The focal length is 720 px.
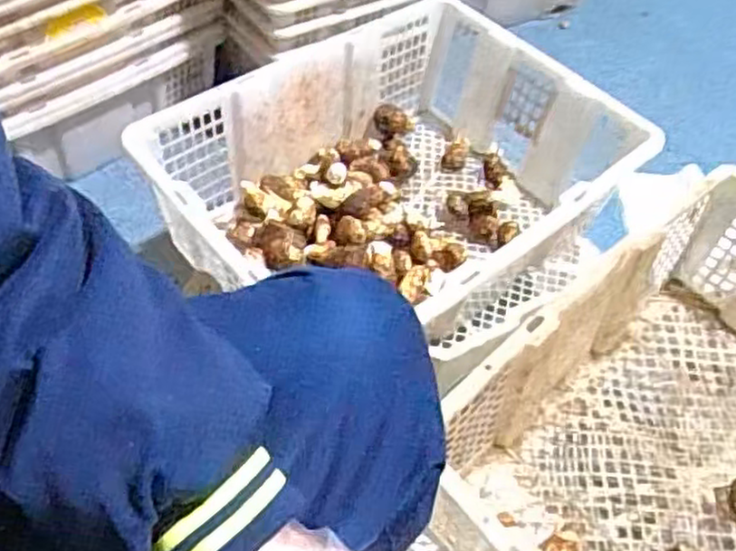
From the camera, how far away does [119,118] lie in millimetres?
1035

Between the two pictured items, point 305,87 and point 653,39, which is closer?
point 305,87

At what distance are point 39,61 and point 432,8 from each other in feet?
1.68

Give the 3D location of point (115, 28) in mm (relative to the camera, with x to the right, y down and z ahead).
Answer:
(-346, -339, 958)

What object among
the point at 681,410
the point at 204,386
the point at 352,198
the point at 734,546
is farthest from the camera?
the point at 352,198

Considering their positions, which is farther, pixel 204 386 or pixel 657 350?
pixel 657 350

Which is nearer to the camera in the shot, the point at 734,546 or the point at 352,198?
the point at 734,546

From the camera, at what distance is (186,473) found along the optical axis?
0.29 meters

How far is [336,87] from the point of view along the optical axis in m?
0.88

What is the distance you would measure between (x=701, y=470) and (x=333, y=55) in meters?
0.59

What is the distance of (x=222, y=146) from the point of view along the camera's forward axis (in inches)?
31.85

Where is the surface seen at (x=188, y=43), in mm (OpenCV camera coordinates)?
(-273, -353, 1067)

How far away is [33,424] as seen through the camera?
11.45 inches

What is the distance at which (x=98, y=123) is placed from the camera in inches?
40.19

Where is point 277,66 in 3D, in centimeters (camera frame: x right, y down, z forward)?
(-10.3, -23.8, 80.1)

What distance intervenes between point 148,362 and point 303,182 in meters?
0.56

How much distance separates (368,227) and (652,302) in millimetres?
329

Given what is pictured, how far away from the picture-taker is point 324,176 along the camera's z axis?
81.4 cm

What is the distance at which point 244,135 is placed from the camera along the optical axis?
2.694ft

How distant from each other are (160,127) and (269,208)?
14.5cm

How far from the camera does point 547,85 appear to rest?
839 millimetres

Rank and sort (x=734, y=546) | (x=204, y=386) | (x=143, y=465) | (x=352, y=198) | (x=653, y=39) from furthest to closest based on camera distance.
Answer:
(x=653, y=39) → (x=352, y=198) → (x=734, y=546) → (x=204, y=386) → (x=143, y=465)

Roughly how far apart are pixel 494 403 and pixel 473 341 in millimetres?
164
